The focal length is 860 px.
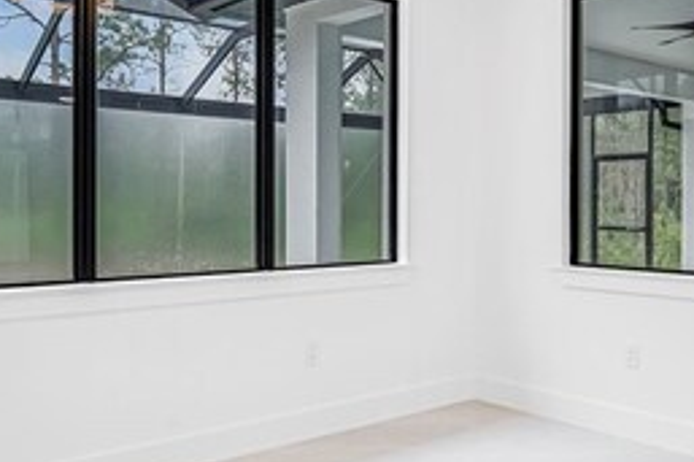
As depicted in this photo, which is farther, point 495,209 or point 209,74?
point 495,209

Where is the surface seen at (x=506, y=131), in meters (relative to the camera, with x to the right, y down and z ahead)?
(0.96, -0.60, 5.20)

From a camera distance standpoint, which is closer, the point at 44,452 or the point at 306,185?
the point at 44,452

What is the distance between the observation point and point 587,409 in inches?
184

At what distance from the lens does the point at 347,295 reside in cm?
466

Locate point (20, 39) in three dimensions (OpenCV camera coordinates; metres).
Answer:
(-1.33, -0.78, 3.52)

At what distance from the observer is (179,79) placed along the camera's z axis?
4.03 m

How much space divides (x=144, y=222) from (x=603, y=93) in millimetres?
2619

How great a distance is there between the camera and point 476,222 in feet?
17.4

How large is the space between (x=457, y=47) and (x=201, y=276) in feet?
7.26

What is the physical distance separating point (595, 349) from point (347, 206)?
1.56 meters

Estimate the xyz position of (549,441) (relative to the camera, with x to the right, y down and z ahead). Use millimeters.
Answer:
(1033, 1073, 4401)

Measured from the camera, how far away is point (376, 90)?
16.2ft

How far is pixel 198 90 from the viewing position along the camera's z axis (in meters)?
4.10

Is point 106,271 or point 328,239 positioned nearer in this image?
point 106,271

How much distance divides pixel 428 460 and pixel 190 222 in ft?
5.21

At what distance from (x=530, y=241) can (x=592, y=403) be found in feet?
3.22

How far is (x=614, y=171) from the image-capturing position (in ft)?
15.6

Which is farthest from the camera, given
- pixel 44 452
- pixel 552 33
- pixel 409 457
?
pixel 552 33

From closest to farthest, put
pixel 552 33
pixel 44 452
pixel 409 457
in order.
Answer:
pixel 44 452
pixel 409 457
pixel 552 33

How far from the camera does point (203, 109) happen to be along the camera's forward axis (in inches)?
162

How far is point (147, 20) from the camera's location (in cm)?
392

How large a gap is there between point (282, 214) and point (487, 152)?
5.01 ft
